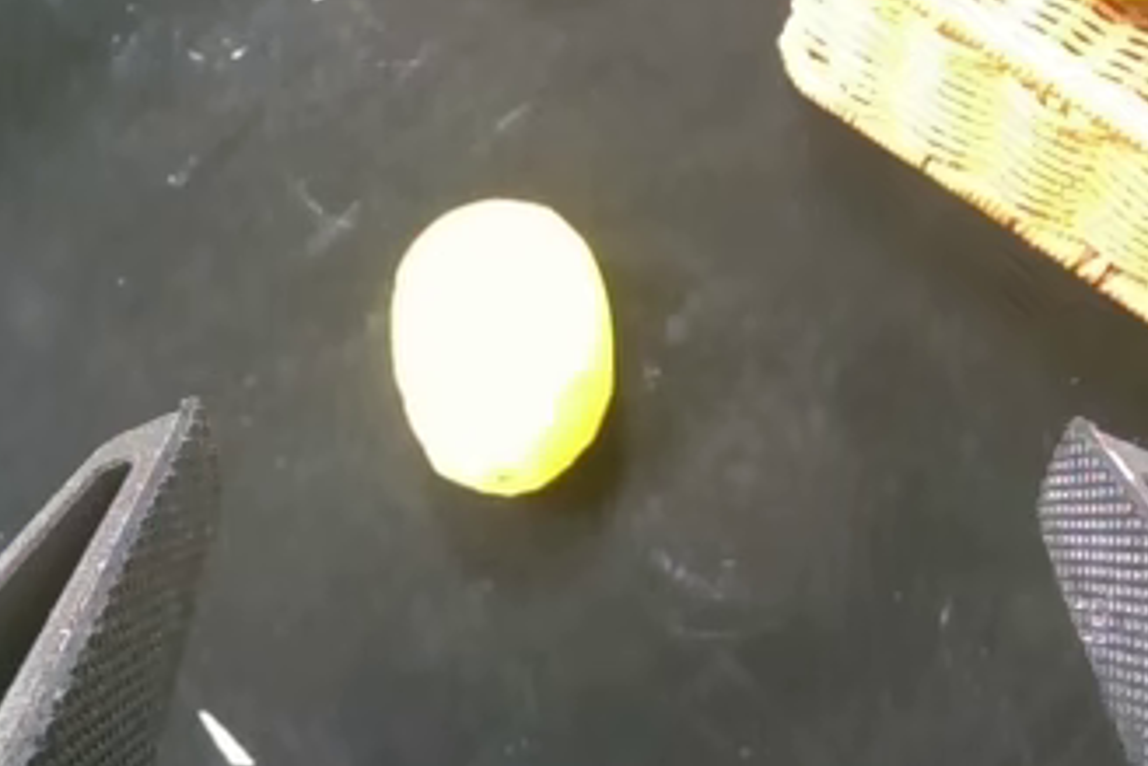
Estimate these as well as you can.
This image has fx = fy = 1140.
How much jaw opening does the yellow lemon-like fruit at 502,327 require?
Approximately 59 millimeters
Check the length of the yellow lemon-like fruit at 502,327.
Approximately 84 millimeters
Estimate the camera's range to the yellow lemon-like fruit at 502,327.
Approximately 301 millimeters
